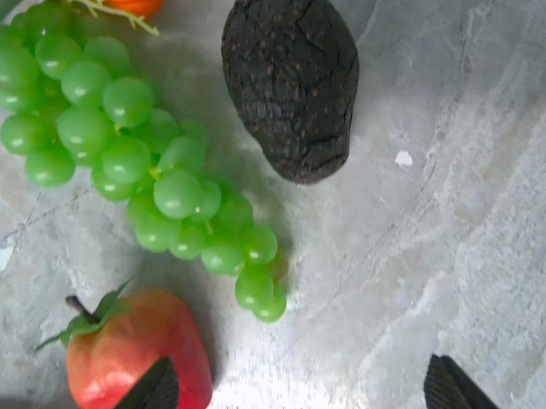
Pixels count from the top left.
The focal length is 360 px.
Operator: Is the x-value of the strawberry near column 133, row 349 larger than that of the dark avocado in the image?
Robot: No
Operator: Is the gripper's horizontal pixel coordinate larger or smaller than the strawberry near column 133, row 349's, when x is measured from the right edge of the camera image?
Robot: Smaller
